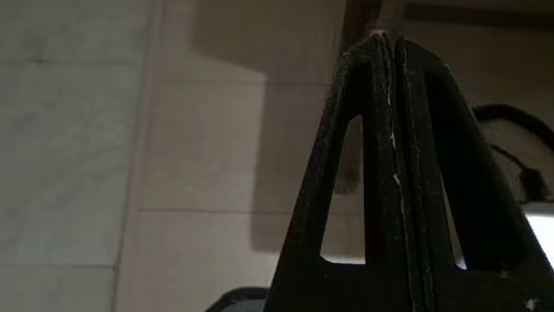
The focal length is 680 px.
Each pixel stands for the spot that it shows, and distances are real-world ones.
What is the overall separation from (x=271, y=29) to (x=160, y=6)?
19.4 centimetres

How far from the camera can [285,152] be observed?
1.053 meters

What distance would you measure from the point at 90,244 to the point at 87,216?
42 millimetres

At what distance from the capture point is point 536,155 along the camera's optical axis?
3.343 ft

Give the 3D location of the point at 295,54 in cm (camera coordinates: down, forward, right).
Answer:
(-16.5, 109.5, 3.1)

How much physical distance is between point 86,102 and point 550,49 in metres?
0.745

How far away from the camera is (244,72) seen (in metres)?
1.097

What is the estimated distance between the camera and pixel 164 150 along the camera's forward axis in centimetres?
106.9

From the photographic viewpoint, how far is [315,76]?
3.547 feet

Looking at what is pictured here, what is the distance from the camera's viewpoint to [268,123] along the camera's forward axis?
1.071 m

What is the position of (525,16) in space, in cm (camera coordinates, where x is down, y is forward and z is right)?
(-22.9, 106.9, 40.8)

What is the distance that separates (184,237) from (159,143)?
6.04 inches

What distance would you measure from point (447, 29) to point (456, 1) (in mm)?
48

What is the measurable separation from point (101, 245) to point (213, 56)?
0.337m

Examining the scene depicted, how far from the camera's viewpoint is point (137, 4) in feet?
3.737

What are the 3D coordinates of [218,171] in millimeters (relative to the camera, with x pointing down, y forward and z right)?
(21, 1054, -86)

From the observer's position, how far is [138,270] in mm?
1017

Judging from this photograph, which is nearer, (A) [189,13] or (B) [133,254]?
(B) [133,254]

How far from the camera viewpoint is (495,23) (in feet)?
3.512
